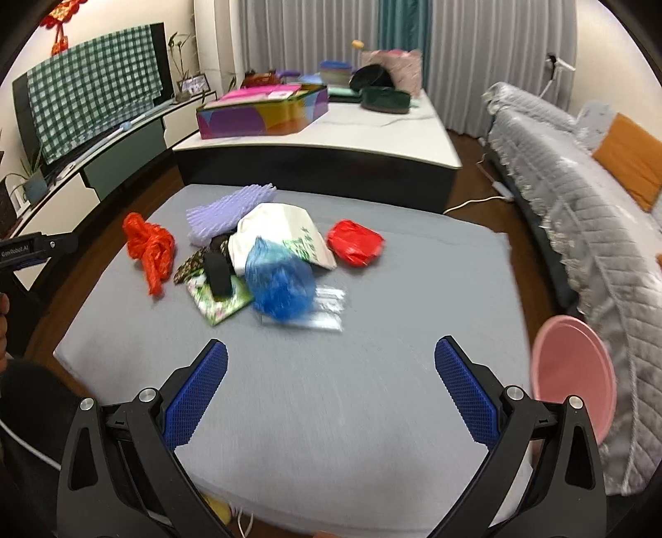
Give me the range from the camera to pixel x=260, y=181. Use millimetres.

462

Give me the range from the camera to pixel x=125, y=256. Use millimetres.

360

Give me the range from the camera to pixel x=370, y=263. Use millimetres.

340

